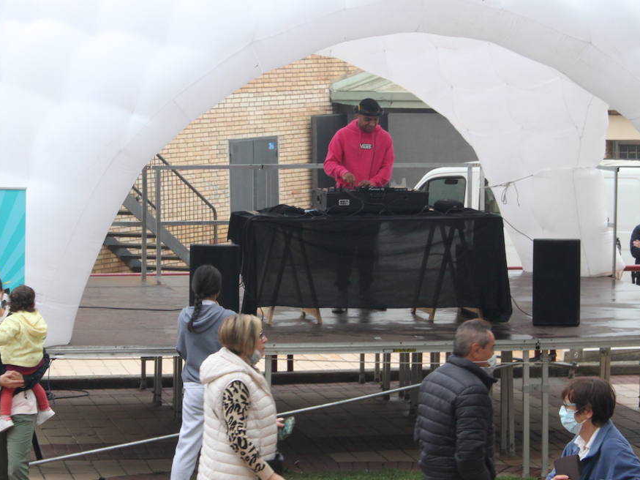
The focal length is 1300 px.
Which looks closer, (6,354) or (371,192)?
(6,354)

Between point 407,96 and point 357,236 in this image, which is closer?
point 357,236

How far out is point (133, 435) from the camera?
10962 millimetres

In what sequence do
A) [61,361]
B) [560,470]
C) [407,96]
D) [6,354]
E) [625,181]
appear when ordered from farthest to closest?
[407,96], [625,181], [61,361], [6,354], [560,470]

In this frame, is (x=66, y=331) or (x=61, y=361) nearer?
(x=66, y=331)

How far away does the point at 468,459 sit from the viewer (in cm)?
579

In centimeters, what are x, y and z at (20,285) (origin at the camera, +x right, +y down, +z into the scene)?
(-189, 28, 813)

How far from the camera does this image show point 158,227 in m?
13.4

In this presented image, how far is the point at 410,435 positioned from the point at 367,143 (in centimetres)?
265

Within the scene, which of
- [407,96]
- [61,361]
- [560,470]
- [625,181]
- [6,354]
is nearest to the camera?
[560,470]

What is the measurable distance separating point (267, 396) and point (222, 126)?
672 inches

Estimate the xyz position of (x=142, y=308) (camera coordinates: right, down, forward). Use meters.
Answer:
(-1.60, 0.62, 11.64)

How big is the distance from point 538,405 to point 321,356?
3.69 metres

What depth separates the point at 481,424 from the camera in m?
5.79

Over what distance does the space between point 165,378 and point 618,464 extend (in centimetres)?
894

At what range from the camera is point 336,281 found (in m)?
10.2

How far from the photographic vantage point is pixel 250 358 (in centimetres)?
623

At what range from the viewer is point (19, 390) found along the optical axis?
726cm

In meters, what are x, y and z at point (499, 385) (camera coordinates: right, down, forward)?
(1.72, 1.39, 12.49)

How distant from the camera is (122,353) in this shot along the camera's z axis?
368 inches

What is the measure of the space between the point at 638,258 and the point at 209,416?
10.6 m

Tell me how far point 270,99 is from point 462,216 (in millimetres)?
13791

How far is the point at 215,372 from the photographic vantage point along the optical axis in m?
6.02
